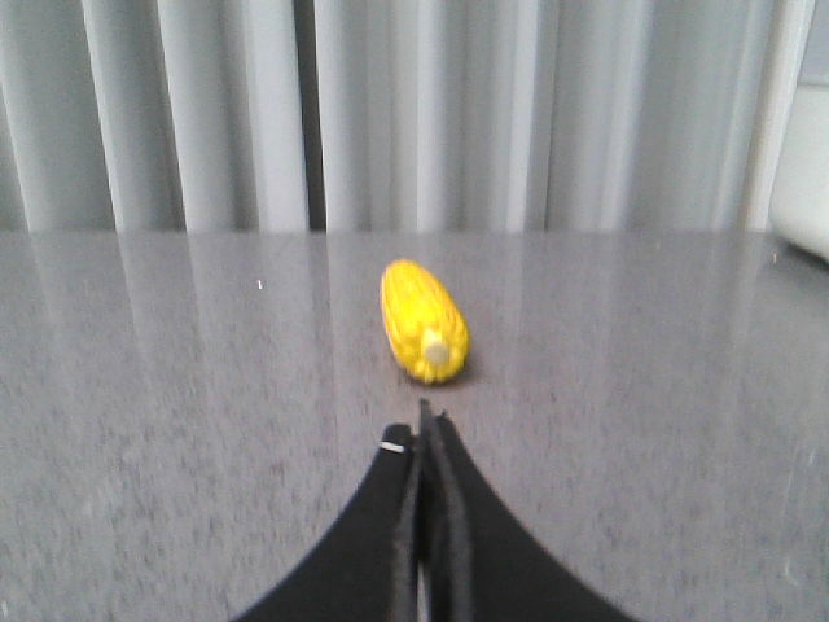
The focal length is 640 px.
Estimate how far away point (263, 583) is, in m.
0.250
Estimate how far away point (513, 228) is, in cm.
77.4
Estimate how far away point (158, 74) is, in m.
0.755
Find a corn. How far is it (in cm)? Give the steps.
Position in the image: (424, 320)
Opposite edges: (387, 333), (457, 307)
Size in pixels = √((457 - 387)² + (333 - 307)²) = 75 px
True size ≈ 4.9 cm
Depth = focal length · true size / size in pixels = 640 · 4.9 / 75 = 41.8 cm
